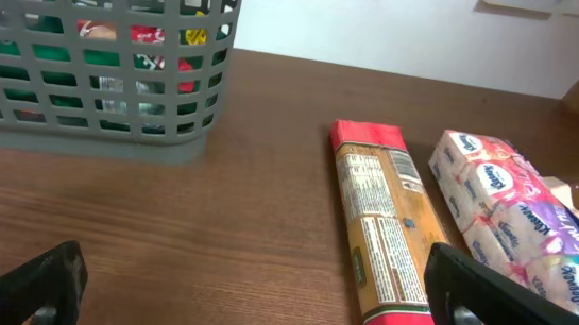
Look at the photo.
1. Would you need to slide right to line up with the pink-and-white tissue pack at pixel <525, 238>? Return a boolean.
True
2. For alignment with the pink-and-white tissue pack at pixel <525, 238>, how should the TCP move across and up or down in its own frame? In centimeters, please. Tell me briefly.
The gripper should go 20.7 centimetres right and 11.3 centimetres down.
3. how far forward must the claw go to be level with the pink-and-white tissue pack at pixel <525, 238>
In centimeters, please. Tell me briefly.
Estimated 13.6 centimetres.
